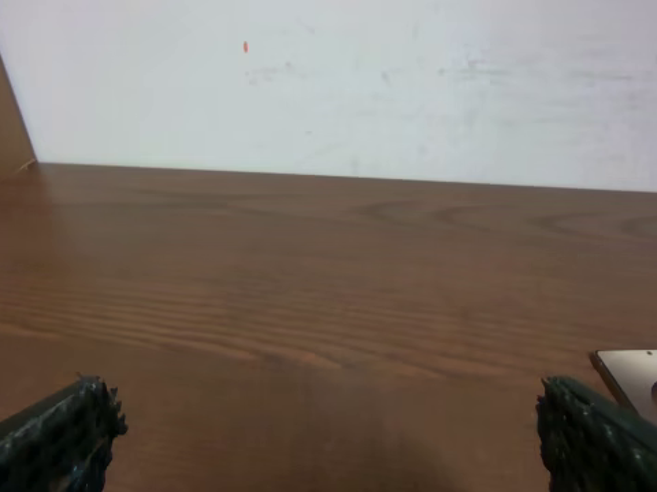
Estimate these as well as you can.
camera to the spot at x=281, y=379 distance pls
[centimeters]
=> Relative to the camera, the spot at x=281, y=379 sits at a depth of 31.1 cm.
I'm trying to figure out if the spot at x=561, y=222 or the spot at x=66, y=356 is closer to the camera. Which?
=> Checking the spot at x=561, y=222 against the spot at x=66, y=356, the one with less depth is the spot at x=66, y=356.
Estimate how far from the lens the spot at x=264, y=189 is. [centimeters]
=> The image puts the spot at x=264, y=189 at a depth of 58.2 cm.
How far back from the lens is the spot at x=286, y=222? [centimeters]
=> The spot at x=286, y=222 appears at a camera distance of 50.4 cm.
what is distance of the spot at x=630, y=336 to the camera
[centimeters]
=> Along the camera's viewing axis, the spot at x=630, y=336 is 34.5 cm out.
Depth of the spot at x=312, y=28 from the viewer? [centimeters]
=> From the viewpoint of this photo, the spot at x=312, y=28 is 53.5 cm away.
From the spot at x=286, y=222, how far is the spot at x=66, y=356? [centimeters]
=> The distance from the spot at x=286, y=222 to the spot at x=66, y=356 is 25.6 cm.
